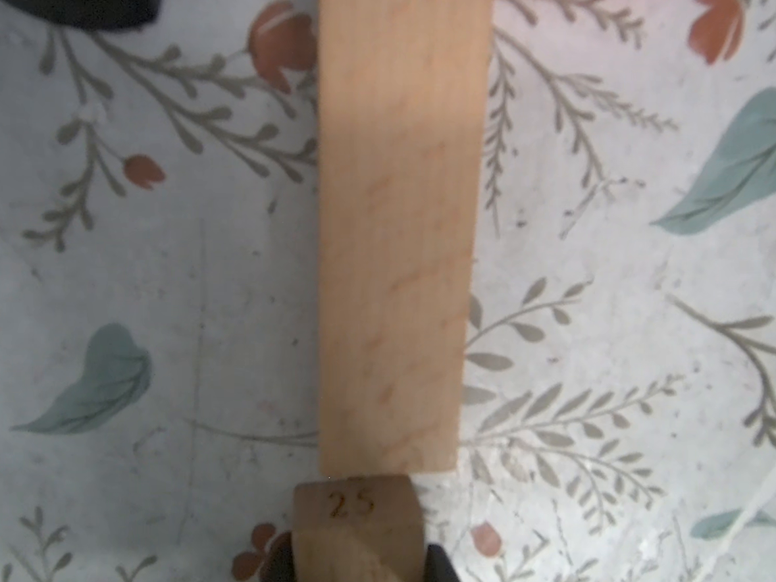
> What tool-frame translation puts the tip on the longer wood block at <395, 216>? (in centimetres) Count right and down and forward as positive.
[+0.5, -7.0, +0.4]
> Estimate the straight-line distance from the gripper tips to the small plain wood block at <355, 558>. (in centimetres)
2.2
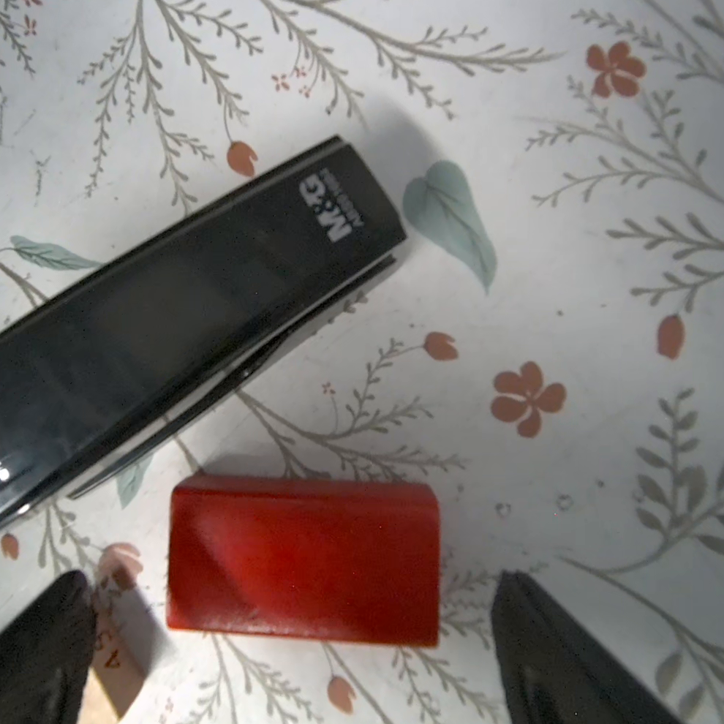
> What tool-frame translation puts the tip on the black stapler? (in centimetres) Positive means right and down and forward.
[-2.7, -4.5, +1.3]
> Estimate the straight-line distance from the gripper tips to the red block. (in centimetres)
1.2
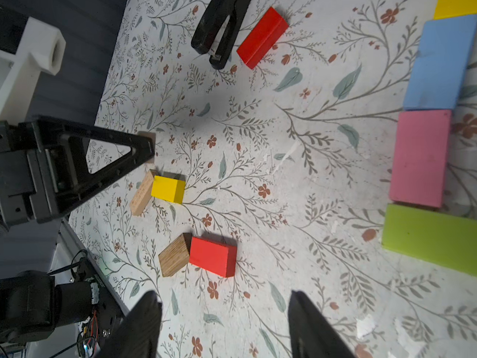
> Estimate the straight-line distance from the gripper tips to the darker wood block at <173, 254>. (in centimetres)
23.8
